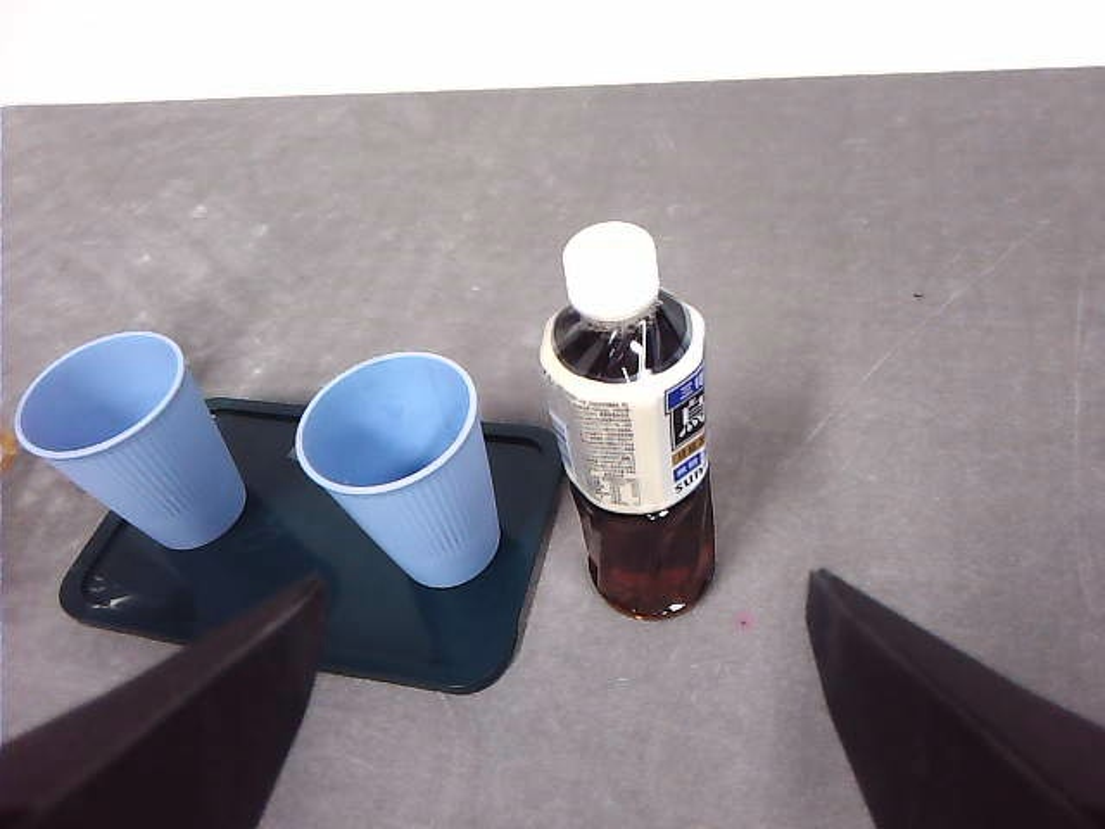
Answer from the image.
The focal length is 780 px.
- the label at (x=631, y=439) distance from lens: 27.8 cm
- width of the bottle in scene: 5.7 cm
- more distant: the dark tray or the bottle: The dark tray
